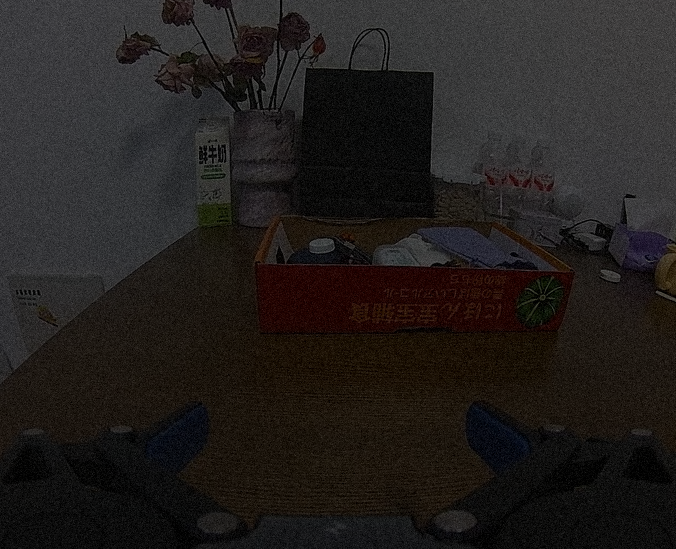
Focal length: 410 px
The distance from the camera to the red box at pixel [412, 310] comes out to 38 centimeters.
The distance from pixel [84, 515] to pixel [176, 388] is 27 centimeters.
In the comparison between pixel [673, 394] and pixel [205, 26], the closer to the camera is pixel [673, 394].
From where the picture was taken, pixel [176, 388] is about 30 centimeters away.
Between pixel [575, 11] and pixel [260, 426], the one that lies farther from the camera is pixel [575, 11].
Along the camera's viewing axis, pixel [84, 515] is 5 centimeters out.
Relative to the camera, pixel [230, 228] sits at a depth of 81 centimeters.
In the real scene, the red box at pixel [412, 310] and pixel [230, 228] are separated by 54 centimeters, point to point.
